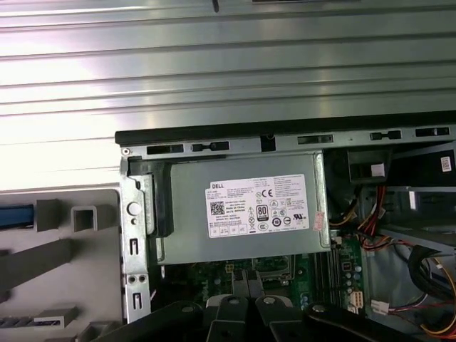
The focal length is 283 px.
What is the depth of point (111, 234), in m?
0.363
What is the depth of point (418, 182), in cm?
26.9
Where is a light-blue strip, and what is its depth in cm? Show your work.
Pixel: (16, 217)
Edge pixels: (16, 206), (17, 228)
Span in the image = sqrt((17 - 16)^2 + (228 - 206)^2) = 22 px
Real span ≈ 2.5 cm
Distance from the camera = focal length * real span / span in the image = 283 * 2.5 / 22 = 32.2 cm
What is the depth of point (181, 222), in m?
0.214
